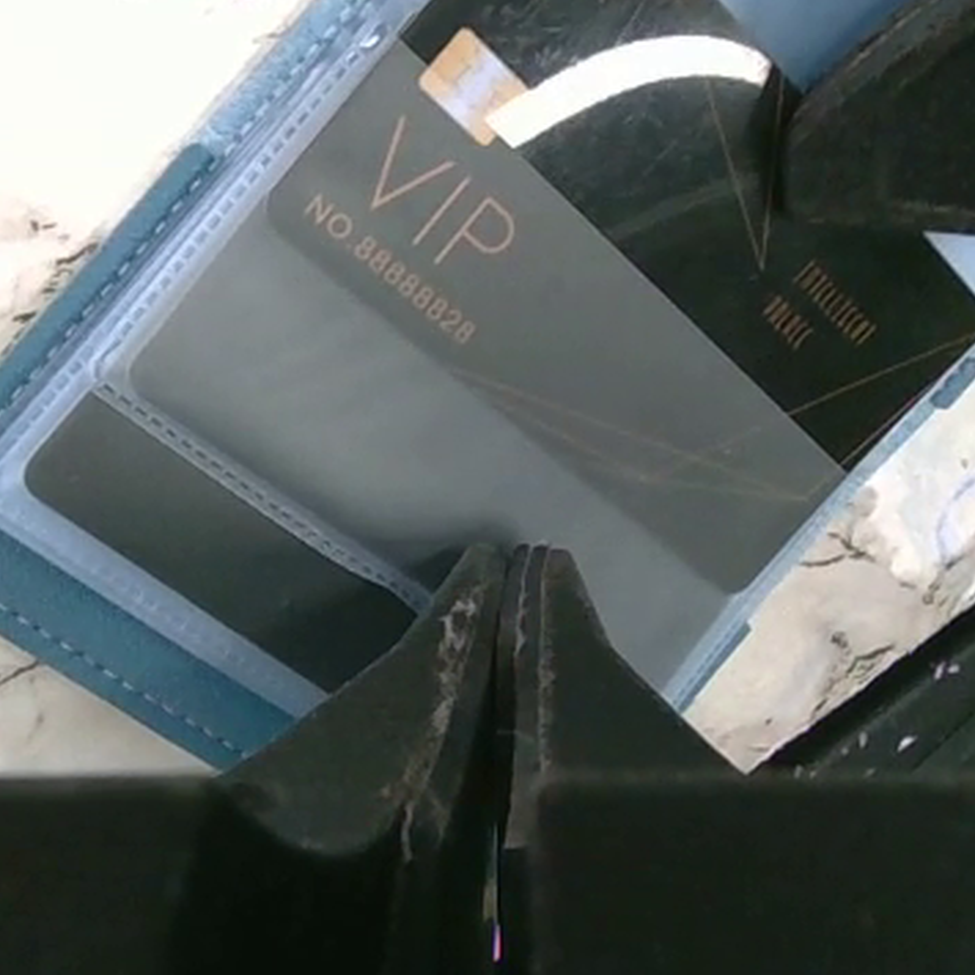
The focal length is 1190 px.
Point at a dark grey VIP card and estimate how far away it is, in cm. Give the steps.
Pixel: (105, 476)
Edge pixels: (184, 595), (245, 503)
Span in pixels = sqrt((245 - 184)**2 + (595 - 503)**2) = 110 px
Physical span ~ 1.3 cm
Distance from the camera = focal length * physical span / span in pixels = 1190 * 1.3 / 110 = 14.1 cm
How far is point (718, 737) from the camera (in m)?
0.185
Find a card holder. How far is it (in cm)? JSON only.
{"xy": [163, 594], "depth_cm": 14.0}
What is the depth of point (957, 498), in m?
0.192
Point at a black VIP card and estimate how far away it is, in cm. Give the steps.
Pixel: (600, 72)
Edge pixels: (613, 246), (779, 90)
Span in pixels = sqrt((779 - 613)**2 + (246 - 90)**2) = 228 px
Physical span ~ 2.9 cm
Distance from the camera = focal length * physical span / span in pixels = 1190 * 2.9 / 228 = 15.1 cm
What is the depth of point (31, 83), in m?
0.129
